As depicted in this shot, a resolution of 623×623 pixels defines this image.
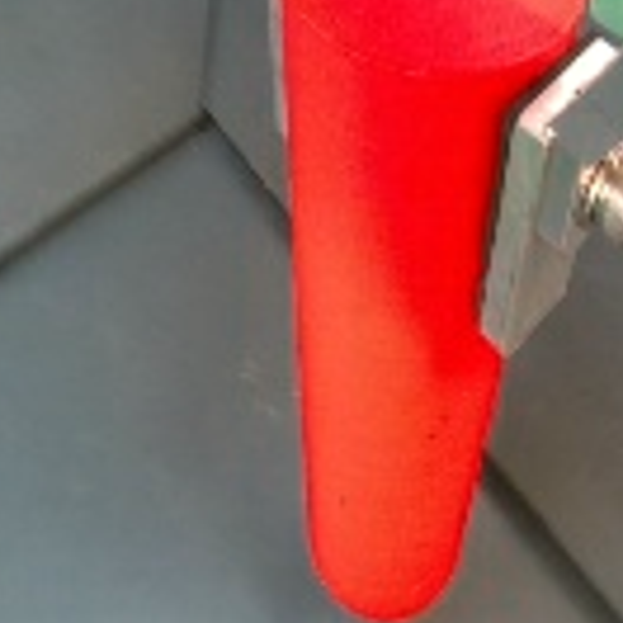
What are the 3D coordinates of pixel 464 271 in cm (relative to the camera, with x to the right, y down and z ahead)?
(3.0, -0.6, 14.2)

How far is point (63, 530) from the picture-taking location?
298mm

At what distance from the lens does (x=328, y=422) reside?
17.6cm

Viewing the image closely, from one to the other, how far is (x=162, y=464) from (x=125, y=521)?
2.3 cm

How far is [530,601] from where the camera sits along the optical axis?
27.8cm

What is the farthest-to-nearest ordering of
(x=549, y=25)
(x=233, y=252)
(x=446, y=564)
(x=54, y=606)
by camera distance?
(x=233, y=252) > (x=54, y=606) > (x=446, y=564) > (x=549, y=25)

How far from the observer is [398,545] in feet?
0.654

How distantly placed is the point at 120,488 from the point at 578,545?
18.3 centimetres

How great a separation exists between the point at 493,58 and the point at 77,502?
24.3 cm

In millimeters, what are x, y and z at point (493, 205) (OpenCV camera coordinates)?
(33, -14, 133)

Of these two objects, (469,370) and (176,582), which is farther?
(176,582)

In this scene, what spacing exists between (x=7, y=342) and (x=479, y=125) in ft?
0.911

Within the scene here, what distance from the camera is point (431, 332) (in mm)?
150

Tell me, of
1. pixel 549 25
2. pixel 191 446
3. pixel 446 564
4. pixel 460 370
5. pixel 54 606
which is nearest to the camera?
pixel 549 25

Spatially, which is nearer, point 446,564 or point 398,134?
point 398,134

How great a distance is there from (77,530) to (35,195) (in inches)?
5.11

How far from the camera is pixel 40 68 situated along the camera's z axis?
359 millimetres

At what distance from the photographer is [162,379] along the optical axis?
330mm

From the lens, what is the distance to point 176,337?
34.0cm

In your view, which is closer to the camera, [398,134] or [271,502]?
[398,134]

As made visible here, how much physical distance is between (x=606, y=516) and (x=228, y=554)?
0.477ft

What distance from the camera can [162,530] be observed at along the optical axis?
0.975 feet

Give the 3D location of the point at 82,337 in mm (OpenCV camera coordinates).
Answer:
(-103, 9, 342)
